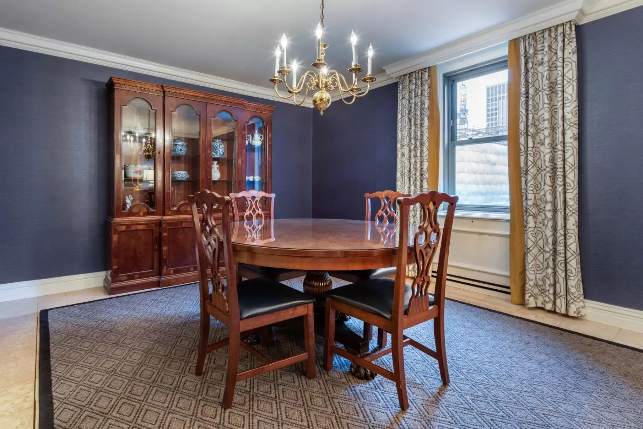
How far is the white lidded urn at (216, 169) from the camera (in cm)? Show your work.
Opposite edges: (215, 161), (216, 180)
Actual span ≈ 22.8 cm
Span in the image = sqrt((216 - 215)^2 + (180 - 161)^2) = 19 px
Focal length ≈ 330 px
Distance = focal length * actual span / span in the image = 330 * 22.8 / 19 = 396.0 cm
